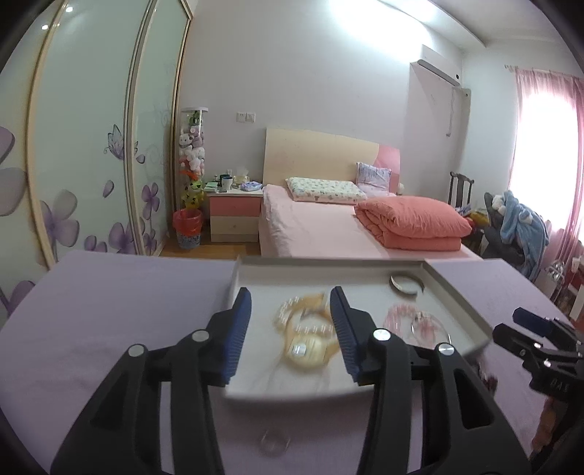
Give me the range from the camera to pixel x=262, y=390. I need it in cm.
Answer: 16.4 centimeters
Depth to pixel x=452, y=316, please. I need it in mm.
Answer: 264 millimeters
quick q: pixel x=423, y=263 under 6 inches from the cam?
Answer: no
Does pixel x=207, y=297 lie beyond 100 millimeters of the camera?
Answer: yes
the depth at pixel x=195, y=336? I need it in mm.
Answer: 73 millimeters
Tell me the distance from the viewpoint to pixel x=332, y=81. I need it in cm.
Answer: 178.6 centimeters
